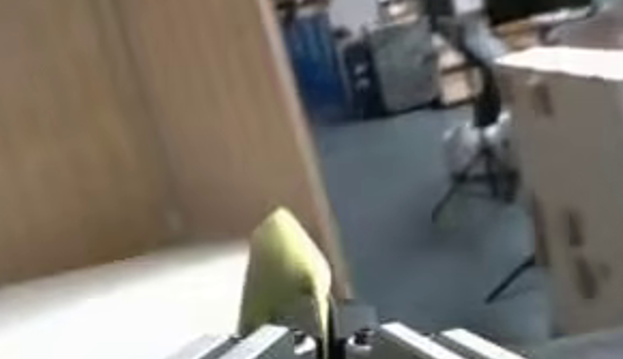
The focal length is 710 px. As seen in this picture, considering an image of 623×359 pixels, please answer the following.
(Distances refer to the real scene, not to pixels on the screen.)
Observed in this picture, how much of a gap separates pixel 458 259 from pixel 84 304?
2100 millimetres

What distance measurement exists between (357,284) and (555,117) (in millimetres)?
1608

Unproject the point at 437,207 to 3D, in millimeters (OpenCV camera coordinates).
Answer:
(636, 138, 3614)

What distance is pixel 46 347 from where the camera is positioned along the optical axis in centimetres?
97.6

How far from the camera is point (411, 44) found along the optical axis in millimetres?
5840

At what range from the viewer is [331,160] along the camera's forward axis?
5175 mm

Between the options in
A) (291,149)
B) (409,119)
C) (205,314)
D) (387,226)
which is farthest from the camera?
(409,119)

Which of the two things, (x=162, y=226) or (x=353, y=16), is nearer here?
(x=162, y=226)

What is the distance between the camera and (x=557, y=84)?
4.732 feet

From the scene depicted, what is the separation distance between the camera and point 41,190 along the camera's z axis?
1.445 meters

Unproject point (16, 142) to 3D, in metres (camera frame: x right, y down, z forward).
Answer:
(-0.603, -0.075, 1.422)

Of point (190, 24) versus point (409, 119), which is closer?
point (190, 24)

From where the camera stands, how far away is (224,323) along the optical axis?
912 millimetres

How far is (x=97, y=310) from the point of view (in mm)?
1072

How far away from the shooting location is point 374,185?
4298 mm

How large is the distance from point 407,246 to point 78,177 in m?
2.047

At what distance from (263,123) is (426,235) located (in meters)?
2.272
